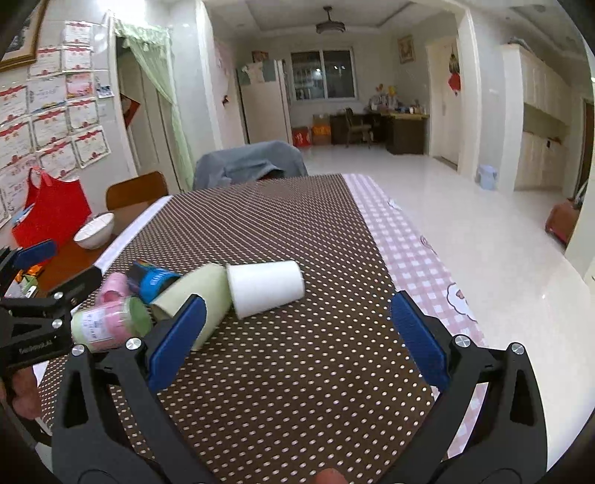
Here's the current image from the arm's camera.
[INFO] the point at [492, 177] z distance from camera: 2.0 m
[INFO] range to the point at [443, 66]: 2.4 m
[INFO] the point at [469, 314] camera depth: 0.2 m
[INFO] the point at [233, 57] observed depth: 2.8 m
[INFO] far object the point at [376, 274] vs the point at [441, 66]: The point at [441, 66]
[INFO] the point at [428, 164] distance from lens: 3.0 m
